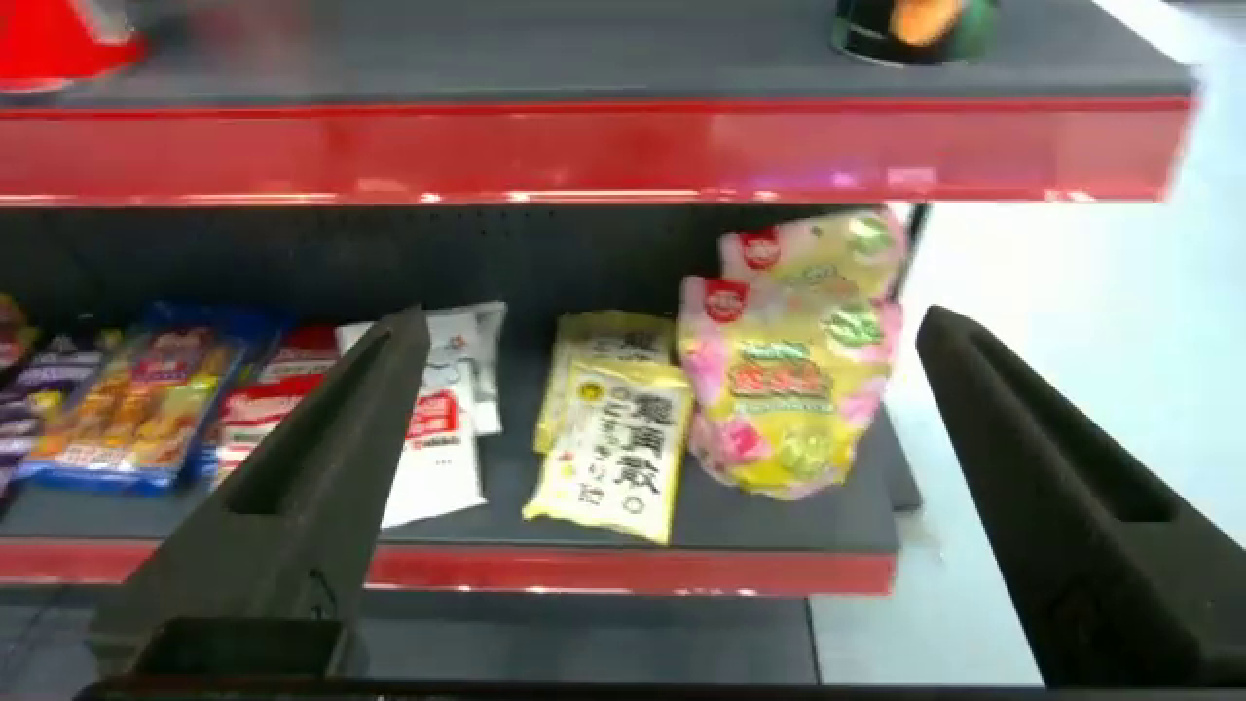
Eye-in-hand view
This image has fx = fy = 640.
**The flat yellow packet at (614, 429) and the puffy pink-and-green bag at (791, 370): distance? (Unit: cm) Reply in plain English.**
The 3D distance between the flat yellow packet at (614, 429) and the puffy pink-and-green bag at (791, 370) comes to 19.1 centimeters.

**ok so the flat yellow packet at (614, 429) and the puffy pink-and-green bag at (791, 370), which one is further away from the camera in this shot
Reply in plain English.**
Between the flat yellow packet at (614, 429) and the puffy pink-and-green bag at (791, 370), the object deeper in the scene is the flat yellow packet.

**How wide does the flat yellow packet at (614, 429) measure? (Unit: cm) Reply in plain English.**
The estimated width of the flat yellow packet at (614, 429) is 11.8 centimeters.

